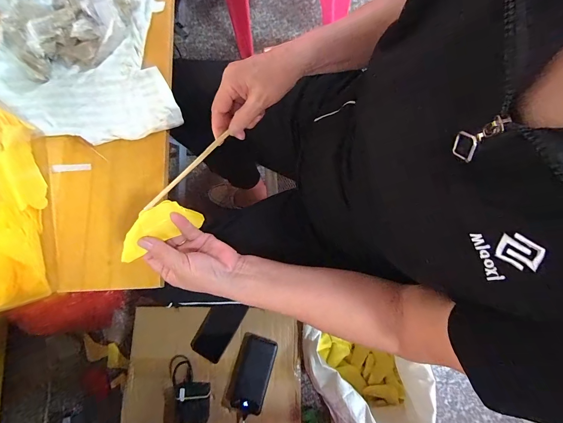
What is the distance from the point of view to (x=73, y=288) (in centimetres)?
38.4

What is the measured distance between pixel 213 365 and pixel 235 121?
59.0 cm

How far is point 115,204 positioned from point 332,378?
528 millimetres

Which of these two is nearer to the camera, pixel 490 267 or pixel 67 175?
pixel 490 267

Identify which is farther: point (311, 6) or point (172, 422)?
point (311, 6)

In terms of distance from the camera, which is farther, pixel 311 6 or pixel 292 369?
pixel 311 6

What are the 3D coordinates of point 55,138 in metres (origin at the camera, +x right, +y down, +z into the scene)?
(-0.350, -0.113, 0.424)

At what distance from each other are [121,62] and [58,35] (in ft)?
0.28

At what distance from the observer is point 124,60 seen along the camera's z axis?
0.44m

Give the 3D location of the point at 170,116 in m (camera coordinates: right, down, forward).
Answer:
(-0.175, -0.150, 0.432)

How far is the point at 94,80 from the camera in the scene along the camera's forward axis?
44.3 centimetres

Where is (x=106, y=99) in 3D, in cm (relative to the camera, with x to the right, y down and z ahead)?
(-27.8, -17.7, 43.4)

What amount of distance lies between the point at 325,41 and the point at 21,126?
41.8 centimetres

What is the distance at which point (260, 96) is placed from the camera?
1.028 feet

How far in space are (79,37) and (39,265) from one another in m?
0.34

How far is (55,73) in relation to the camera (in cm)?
44.6

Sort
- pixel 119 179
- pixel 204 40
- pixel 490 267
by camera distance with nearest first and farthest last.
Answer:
pixel 490 267
pixel 119 179
pixel 204 40

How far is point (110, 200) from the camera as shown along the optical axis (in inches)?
16.26

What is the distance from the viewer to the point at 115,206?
411 millimetres

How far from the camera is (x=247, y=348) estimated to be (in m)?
0.66

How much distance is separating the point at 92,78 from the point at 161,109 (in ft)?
0.43

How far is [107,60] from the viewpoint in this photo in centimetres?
44.3

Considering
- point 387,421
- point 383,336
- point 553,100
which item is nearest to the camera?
point 553,100
